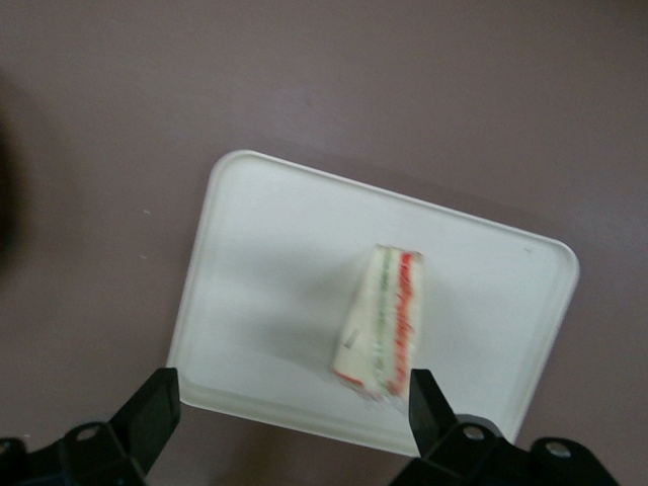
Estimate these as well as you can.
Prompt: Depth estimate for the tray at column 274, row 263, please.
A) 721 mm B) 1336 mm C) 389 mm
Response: C)

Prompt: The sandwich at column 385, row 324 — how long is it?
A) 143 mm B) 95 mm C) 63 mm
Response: A)

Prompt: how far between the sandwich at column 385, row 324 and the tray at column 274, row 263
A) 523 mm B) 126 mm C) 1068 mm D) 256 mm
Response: B)

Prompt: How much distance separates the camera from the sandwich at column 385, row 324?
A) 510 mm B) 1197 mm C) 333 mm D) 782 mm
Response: C)

